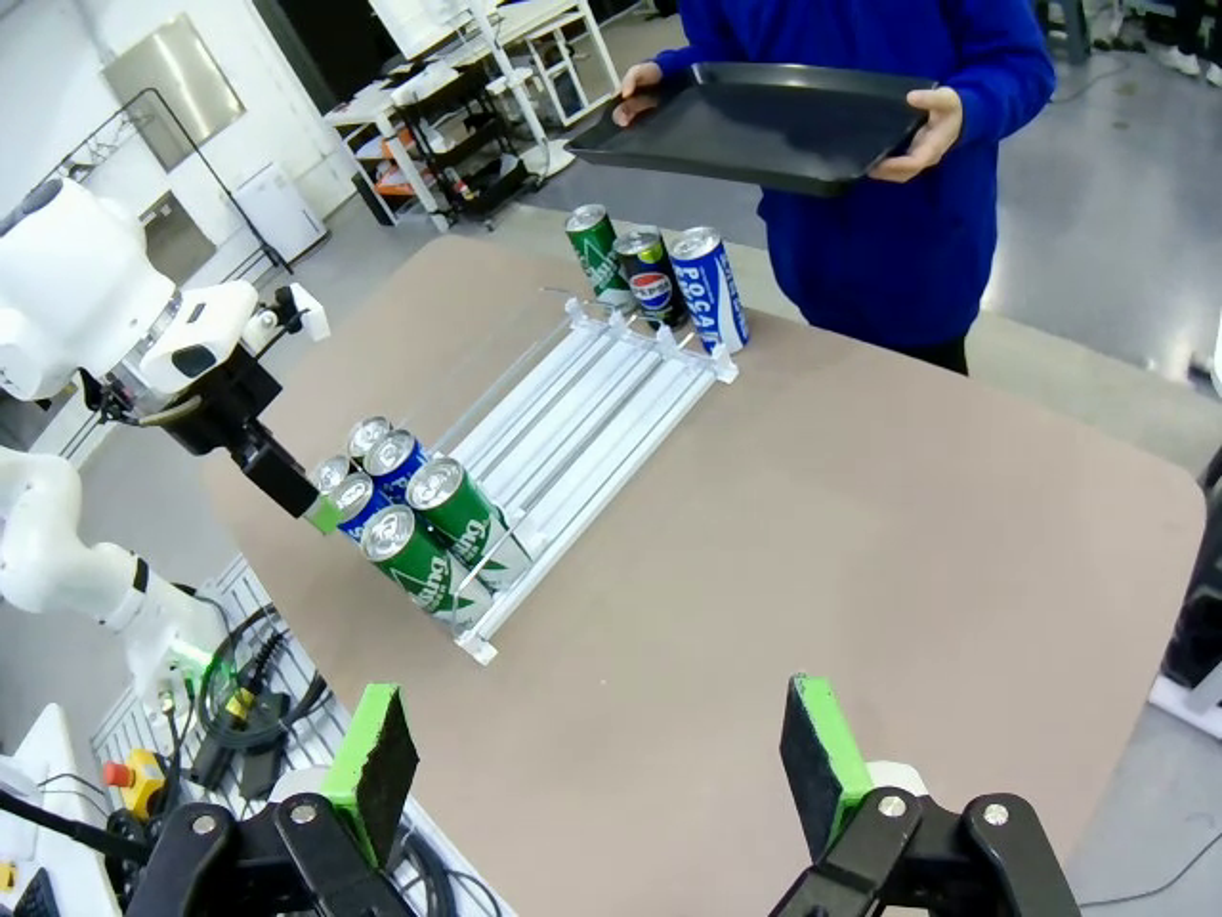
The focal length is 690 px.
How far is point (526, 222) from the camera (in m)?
2.973
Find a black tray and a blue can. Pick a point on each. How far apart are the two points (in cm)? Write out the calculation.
Black tray: at (774, 125), depth: about 60.7 cm
Blue can: at (358, 501), depth: about 55.7 cm
Difference in the image plane: about 52.1 cm
Depth difference = 60.7 - 55.7 = 5.0 cm
Distance = sqrt(difference in the image plane^2 + depth difference^2) = sqrt(52.1^2 + 5.0^2) = 52.3 cm
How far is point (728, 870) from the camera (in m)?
0.415
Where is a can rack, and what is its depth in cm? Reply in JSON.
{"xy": [562, 430], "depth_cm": 72.1}
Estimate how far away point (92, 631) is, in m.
2.446
